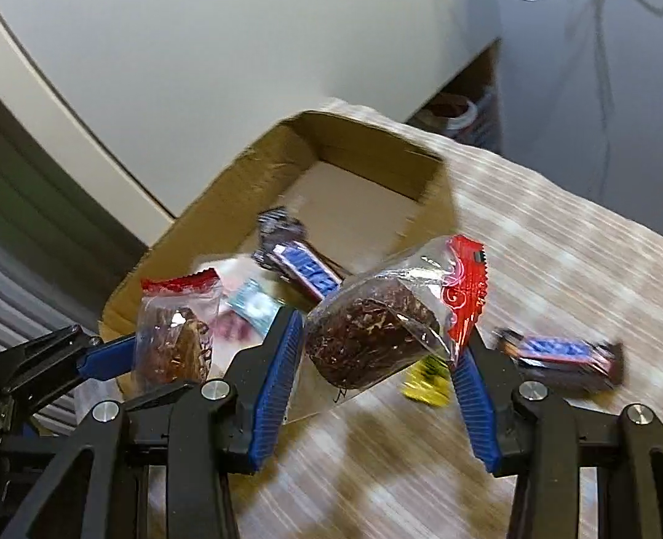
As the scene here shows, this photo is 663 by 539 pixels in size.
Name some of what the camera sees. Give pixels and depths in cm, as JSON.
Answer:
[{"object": "checked tablecloth", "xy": [644, 301], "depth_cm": 18.1}, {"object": "chocolate bar", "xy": [305, 267], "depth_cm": 24.8}, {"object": "cardboard box", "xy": [219, 227], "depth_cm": 32.2}, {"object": "small yellow packet", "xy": [425, 378], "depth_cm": 21.9}]

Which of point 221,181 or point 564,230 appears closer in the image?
point 564,230

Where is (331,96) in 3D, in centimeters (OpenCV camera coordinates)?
(-0.3, -21.2, 43.3)

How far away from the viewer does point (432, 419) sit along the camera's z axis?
21.1cm

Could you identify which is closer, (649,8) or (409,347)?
(409,347)

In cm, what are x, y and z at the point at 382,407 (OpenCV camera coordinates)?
(3.0, 8.7, 22.7)

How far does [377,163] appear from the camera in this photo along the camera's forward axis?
0.292m

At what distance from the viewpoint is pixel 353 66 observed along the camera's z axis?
0.425 meters

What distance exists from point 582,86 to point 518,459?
2.282 feet

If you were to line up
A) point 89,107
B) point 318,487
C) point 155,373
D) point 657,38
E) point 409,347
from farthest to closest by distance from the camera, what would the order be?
point 657,38 > point 89,107 > point 318,487 > point 155,373 > point 409,347

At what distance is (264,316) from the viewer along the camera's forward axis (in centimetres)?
24.0

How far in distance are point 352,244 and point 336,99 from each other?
21.1 centimetres

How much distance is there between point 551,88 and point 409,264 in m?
0.687

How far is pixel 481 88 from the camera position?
67.4cm

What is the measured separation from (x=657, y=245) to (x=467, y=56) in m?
0.496

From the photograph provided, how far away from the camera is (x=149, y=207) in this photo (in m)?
0.357

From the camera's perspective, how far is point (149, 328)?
0.522 feet

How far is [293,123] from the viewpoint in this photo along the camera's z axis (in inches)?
12.55
